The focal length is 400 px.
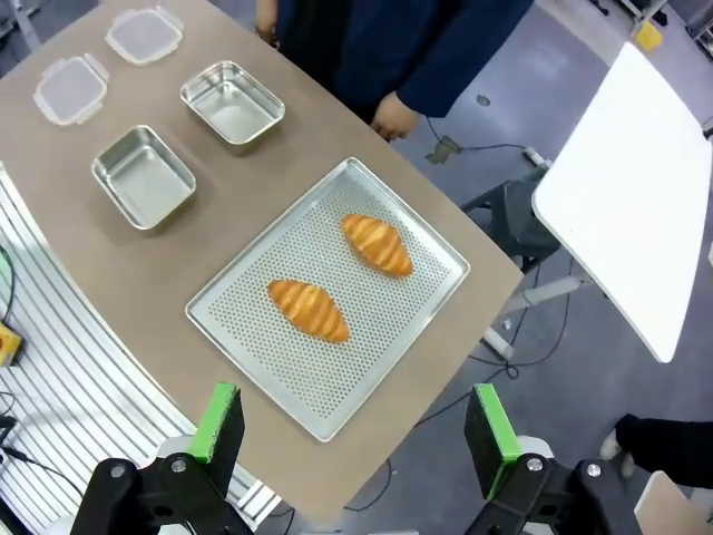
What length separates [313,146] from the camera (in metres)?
0.725

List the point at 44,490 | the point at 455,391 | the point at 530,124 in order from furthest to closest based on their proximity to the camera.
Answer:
1. the point at 530,124
2. the point at 455,391
3. the point at 44,490

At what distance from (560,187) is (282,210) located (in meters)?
0.632

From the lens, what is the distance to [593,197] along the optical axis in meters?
0.867

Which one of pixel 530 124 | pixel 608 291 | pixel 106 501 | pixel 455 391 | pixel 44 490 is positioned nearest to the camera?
pixel 106 501

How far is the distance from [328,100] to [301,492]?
2.358 feet

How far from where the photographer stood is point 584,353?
5.740 ft

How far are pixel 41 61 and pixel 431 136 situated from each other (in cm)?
169.2

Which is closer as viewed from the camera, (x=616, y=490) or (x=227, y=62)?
(x=616, y=490)

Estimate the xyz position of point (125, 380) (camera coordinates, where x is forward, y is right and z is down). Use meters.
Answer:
(0.673, -0.448, 0.204)

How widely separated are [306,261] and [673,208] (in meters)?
1.125

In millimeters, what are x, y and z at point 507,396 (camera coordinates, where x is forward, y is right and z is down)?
(1602, 646, 520)

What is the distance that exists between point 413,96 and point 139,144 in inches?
20.80

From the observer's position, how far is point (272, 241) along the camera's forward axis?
661 millimetres

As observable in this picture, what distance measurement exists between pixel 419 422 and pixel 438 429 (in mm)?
87

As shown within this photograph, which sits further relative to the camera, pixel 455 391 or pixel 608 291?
pixel 455 391

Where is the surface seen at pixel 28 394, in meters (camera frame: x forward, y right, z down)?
(0.609, -0.681, 0.246)

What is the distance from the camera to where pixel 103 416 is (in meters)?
0.644

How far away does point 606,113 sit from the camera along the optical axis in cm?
98.3

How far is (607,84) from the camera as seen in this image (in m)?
1.030

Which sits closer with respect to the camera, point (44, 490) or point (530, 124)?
point (44, 490)

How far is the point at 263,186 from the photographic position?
0.684 metres

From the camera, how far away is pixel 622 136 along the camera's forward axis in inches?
38.32
